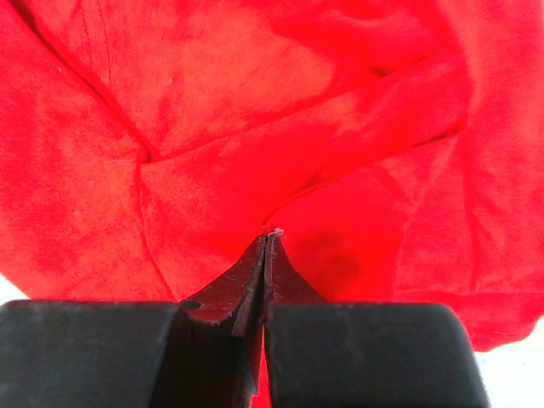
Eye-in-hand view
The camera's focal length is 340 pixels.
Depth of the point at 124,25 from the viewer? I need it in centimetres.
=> Looks like 12.4 centimetres.
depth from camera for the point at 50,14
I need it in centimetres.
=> Roughly 11.7 centimetres.
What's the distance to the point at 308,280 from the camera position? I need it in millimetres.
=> Roughly 176 millimetres from the viewpoint.
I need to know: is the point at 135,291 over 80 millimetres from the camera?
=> yes
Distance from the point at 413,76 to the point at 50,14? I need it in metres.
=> I get 0.142 metres.
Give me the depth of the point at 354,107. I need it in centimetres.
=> About 15.1 centimetres from the camera.
